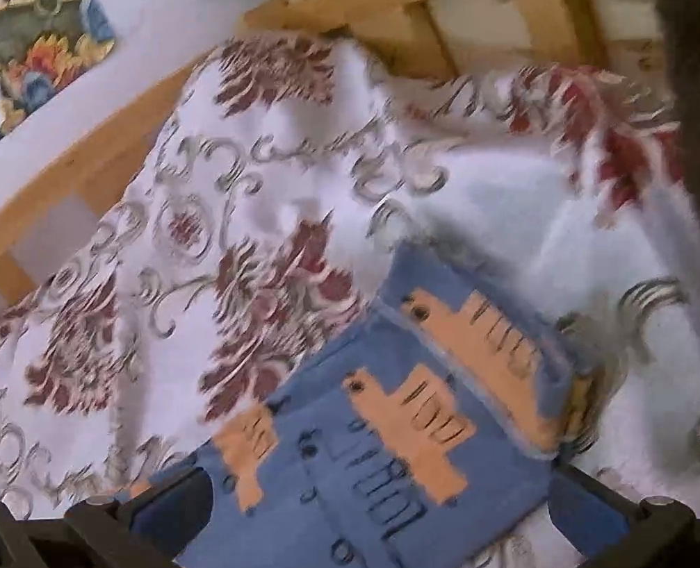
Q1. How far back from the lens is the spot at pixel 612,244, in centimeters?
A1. 14.9 cm

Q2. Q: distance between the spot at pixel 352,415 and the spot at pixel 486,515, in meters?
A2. 0.090 m

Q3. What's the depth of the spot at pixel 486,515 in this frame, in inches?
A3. 7.1 in

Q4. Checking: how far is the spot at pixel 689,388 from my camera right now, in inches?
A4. 4.6 in

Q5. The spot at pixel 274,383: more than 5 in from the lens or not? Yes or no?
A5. yes

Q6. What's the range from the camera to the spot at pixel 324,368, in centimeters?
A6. 28.2 cm

